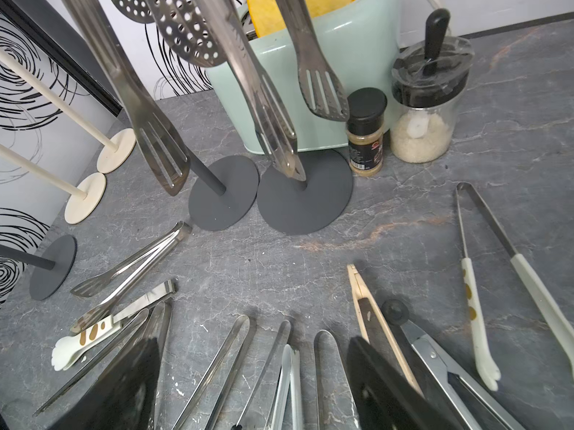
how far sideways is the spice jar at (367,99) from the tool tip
4.5 in right
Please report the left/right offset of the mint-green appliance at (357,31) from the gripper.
3.8 in right
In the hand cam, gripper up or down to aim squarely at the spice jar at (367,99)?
up
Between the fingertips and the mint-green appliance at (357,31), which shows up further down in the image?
the fingertips
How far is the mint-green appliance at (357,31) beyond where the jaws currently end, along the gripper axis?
about 8.3 in
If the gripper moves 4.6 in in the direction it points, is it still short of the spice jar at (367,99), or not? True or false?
true
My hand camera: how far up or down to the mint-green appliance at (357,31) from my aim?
4.9 in up
